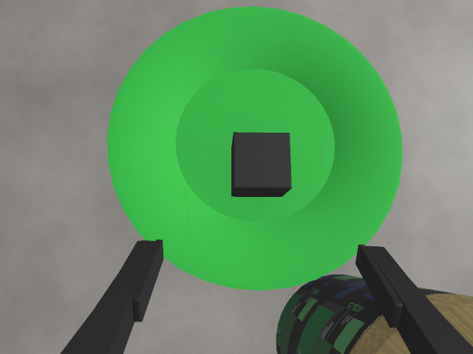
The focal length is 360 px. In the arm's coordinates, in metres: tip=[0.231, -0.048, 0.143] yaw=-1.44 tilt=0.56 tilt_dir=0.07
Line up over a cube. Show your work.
Cube: at (260, 164)
Where the gripper would land: (243, 251)
Gap right in the picture ≈ 0.007 m
Gap up in the picture ≈ 0.045 m
Picture right, in the arm's axes = (cos(yaw), sin(yaw)) = (cos(-1.44), sin(-1.44)) = (0.130, -0.991)
Picture up, in the arm's axes = (-sin(yaw), cos(yaw)) = (0.991, 0.130)
Move = gap right × picture right + gap up × picture up = 0.007 × (0.130, -0.991) + 0.045 × (0.991, 0.130) = (0.046, -0.001) m
Target = tip + move = (0.231, -0.048) + (0.046, -0.001) = (0.277, -0.049) m
Distance to move = √(0.046² + (-0.001)²) = 0.046 m
Lined up already (within 0.02 m)? 0.046 ≥ 0.02, so no
